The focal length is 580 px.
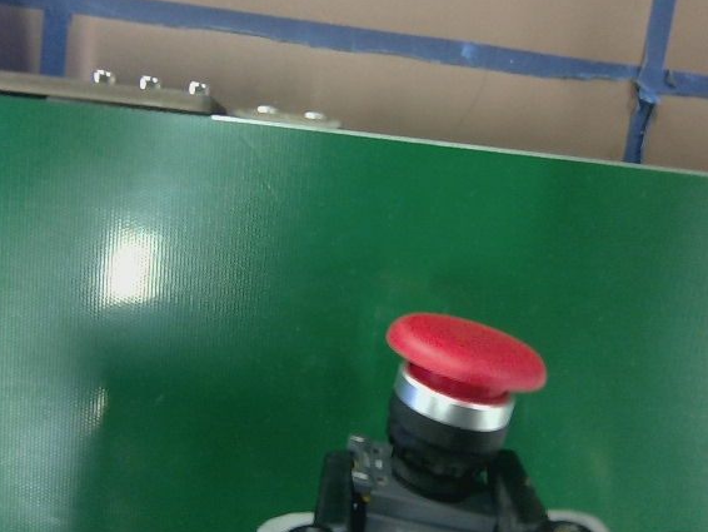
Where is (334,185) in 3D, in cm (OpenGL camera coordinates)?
(-0.6, 2.4, -17.6)

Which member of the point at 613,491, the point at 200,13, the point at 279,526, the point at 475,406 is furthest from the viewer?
the point at 200,13

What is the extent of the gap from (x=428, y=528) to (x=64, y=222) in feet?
0.44

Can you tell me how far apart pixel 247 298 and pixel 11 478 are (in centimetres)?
9.3

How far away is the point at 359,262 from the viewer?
0.18 metres

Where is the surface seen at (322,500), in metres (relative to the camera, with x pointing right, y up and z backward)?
(-0.007, -0.053, -0.130)

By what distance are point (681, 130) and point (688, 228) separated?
0.09 meters

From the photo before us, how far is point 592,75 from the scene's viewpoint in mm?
243

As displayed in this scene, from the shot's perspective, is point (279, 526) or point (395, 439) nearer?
point (395, 439)

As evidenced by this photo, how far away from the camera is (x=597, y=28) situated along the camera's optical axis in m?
0.24

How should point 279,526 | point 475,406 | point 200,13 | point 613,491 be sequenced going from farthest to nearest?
1. point 200,13
2. point 613,491
3. point 279,526
4. point 475,406

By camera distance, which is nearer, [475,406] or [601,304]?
[475,406]

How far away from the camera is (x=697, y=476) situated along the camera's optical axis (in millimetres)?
188

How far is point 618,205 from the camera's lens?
179mm

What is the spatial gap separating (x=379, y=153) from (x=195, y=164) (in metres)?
0.06

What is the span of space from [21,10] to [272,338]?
0.17 metres

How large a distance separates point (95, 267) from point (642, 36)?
0.23 m

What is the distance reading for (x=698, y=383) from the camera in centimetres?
18.5

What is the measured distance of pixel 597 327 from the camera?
182 mm

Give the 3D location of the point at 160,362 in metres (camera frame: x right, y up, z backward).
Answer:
(-0.059, -0.030, -0.180)

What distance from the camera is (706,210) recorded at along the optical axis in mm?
180

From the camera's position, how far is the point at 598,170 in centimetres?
17.7

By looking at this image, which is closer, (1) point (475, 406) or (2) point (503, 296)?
(1) point (475, 406)
